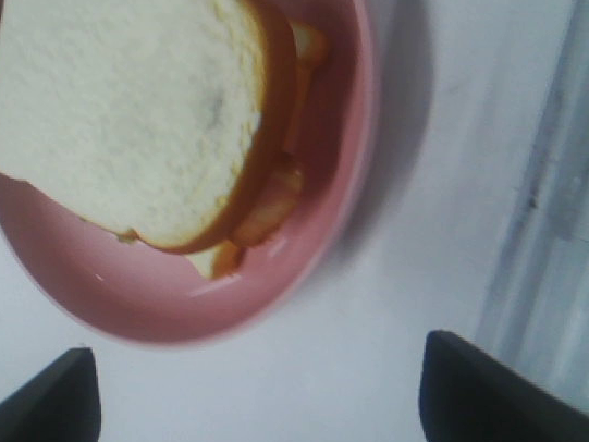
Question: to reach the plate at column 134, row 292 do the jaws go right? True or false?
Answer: false

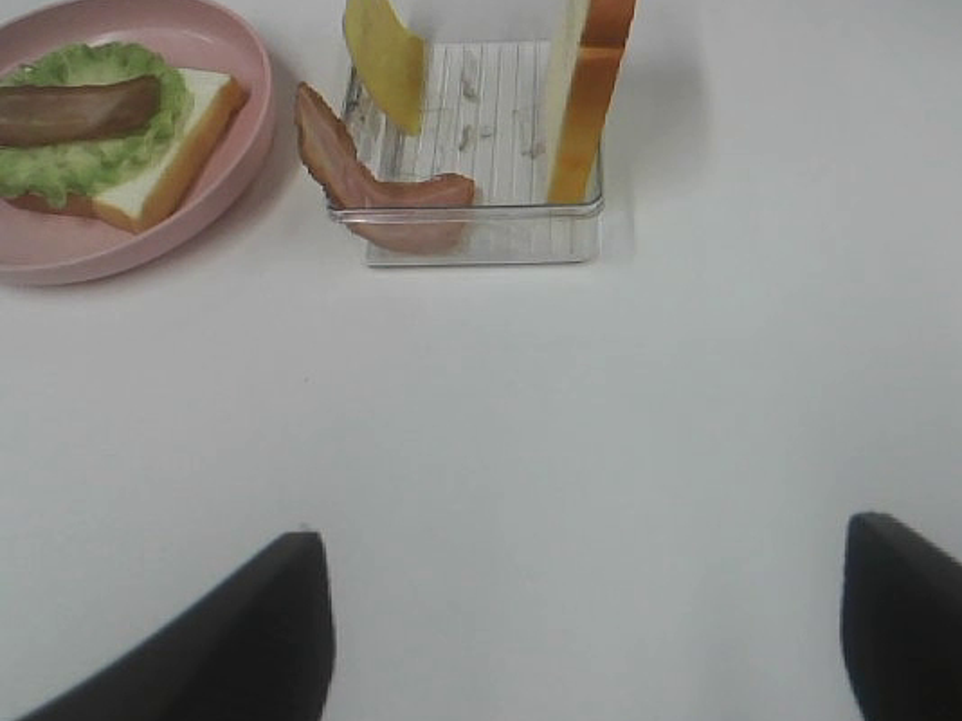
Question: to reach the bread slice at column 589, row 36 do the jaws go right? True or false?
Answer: true

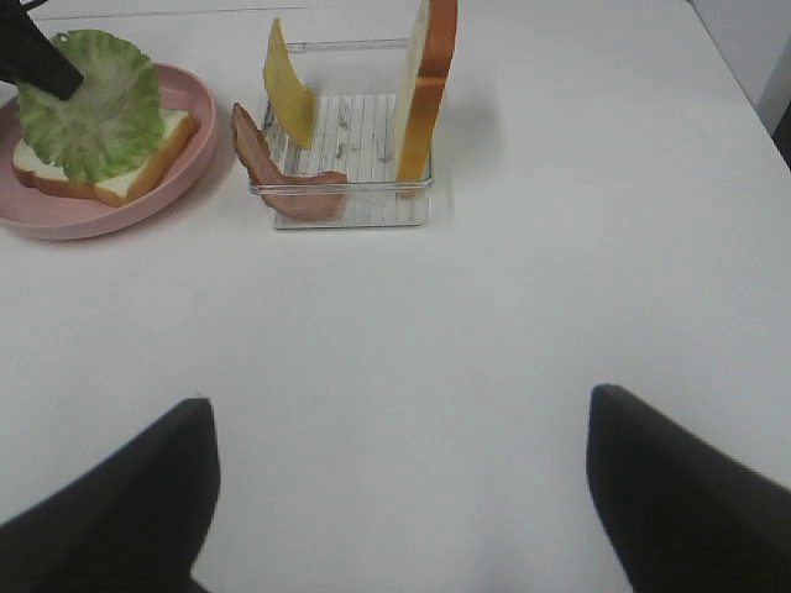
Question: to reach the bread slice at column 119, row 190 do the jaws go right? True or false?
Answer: false

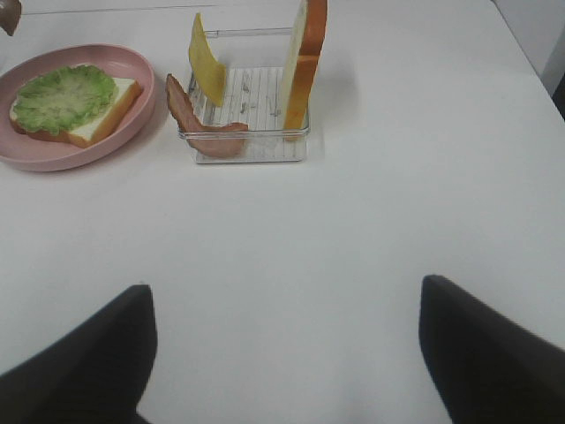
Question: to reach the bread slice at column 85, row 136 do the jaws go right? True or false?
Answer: false

